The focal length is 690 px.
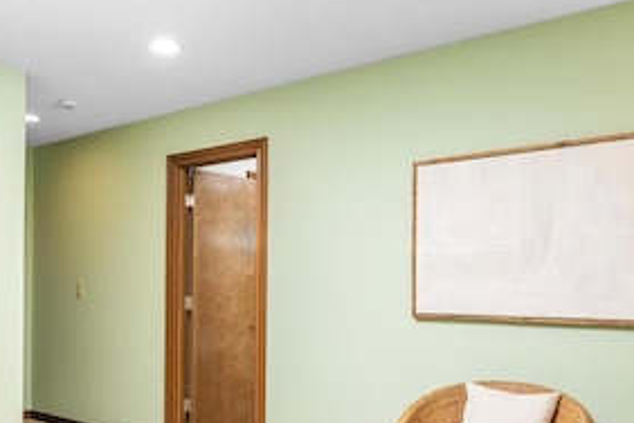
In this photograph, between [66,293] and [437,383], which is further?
[66,293]

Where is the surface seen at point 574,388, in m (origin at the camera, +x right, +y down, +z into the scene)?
(1.17, 0.82, 3.19)

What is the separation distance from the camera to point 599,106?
3288 millimetres

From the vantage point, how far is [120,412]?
516cm

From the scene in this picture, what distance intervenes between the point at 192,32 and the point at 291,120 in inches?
42.0

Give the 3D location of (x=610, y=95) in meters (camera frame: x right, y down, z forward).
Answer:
(1.29, -0.50, 3.26)

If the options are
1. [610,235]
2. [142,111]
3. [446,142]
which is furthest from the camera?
[142,111]

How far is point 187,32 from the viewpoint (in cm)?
350

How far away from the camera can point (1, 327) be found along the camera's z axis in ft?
12.6

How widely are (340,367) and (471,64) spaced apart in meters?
1.81

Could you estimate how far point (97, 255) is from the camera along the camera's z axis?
18.0 ft

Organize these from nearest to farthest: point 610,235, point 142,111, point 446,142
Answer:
point 610,235
point 446,142
point 142,111

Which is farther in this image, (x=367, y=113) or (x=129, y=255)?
(x=129, y=255)

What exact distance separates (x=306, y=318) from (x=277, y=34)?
1.67 m

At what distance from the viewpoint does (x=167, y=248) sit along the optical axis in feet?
16.3

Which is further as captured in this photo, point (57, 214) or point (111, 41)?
point (57, 214)

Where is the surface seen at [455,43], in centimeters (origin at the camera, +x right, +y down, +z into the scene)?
(70, -85, 376)

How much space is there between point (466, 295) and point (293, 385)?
1.30m

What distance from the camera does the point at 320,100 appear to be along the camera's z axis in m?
4.29

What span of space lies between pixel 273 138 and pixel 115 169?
1622 millimetres

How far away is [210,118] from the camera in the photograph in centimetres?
485

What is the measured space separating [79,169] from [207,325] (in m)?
1.81

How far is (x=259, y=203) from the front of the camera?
4.50 m
